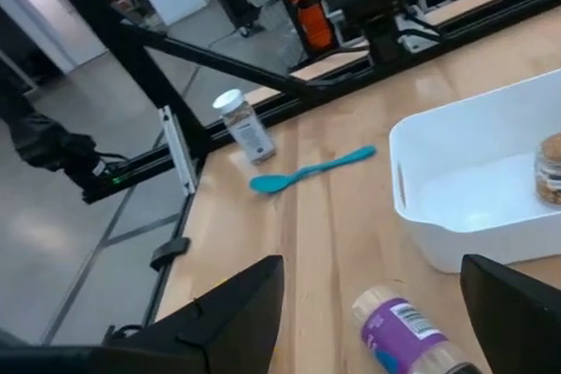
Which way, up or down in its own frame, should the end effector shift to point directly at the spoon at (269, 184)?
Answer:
down
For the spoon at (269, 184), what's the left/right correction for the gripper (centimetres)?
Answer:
left 10.1 cm
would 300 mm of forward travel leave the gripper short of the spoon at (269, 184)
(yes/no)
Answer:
yes
